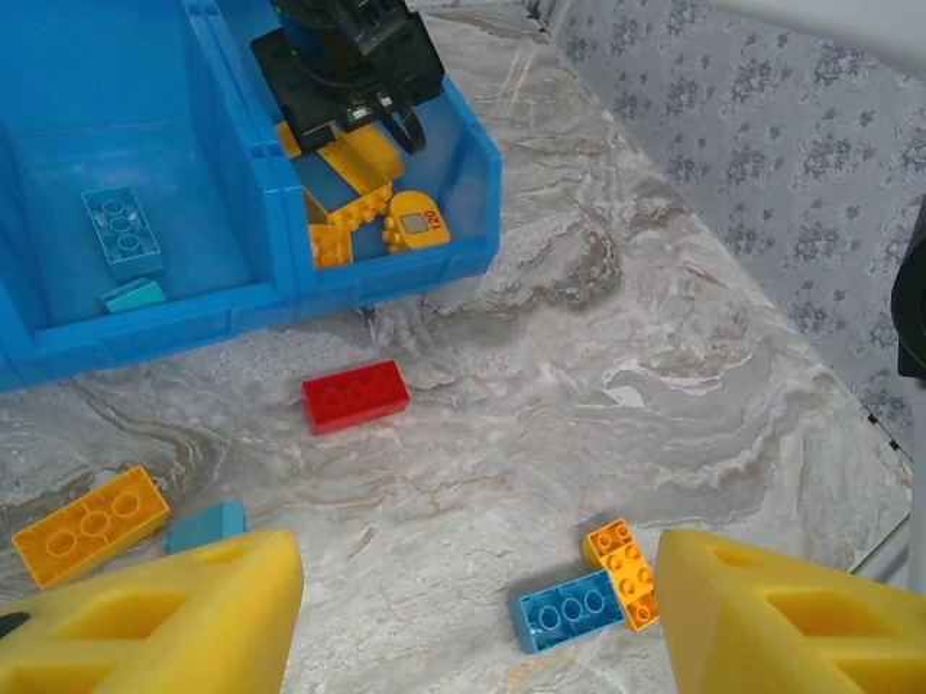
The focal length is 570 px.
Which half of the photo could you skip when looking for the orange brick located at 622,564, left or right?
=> Left
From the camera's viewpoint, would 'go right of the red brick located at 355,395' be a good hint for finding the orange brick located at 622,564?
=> Yes
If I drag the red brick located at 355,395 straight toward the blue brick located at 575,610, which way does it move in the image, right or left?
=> Right
